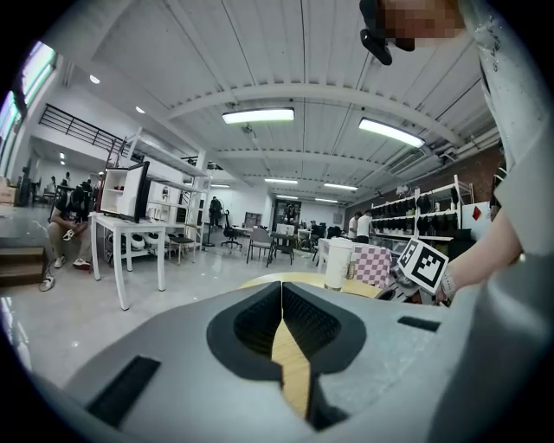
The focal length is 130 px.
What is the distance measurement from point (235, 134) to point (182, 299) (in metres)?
3.343

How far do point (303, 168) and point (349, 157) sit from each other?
1523mm

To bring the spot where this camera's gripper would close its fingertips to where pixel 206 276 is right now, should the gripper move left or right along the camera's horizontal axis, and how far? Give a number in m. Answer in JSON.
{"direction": "left", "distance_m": 1.105}

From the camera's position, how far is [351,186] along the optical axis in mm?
3997

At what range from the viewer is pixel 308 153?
3208 mm

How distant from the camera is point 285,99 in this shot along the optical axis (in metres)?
1.647

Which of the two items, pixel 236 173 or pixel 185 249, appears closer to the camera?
pixel 185 249

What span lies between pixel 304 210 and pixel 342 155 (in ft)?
7.608

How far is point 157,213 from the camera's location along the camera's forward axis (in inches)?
156.71

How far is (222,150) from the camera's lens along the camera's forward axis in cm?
354.3

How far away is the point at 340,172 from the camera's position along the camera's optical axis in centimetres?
392.8

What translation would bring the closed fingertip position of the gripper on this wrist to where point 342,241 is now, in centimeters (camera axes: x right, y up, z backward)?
(21.2, -2.6, -31.7)

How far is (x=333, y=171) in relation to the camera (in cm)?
399.1

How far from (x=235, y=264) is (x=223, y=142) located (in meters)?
3.109

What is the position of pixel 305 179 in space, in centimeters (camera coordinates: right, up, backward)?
(94.7, 146.4, -462.7)

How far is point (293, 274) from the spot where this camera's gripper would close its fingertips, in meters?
0.487

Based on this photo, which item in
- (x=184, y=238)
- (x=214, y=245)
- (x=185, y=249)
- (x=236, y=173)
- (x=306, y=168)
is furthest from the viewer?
(x=236, y=173)

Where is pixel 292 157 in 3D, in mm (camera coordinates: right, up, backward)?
(346, 1661, -3321)

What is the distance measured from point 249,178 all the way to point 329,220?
10.996 ft

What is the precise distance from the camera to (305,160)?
3.365 metres

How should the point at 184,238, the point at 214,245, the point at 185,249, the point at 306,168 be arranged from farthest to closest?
1. the point at 306,168
2. the point at 214,245
3. the point at 185,249
4. the point at 184,238

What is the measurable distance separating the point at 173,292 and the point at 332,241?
1723 millimetres

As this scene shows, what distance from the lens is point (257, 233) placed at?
255.6 cm

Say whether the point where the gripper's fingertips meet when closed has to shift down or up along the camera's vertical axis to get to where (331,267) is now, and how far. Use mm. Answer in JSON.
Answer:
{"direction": "down", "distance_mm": 122}

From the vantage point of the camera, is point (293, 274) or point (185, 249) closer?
point (293, 274)

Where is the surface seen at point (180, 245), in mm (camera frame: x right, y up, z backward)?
(-1619, -427, -1824)

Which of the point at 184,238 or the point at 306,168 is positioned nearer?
the point at 184,238
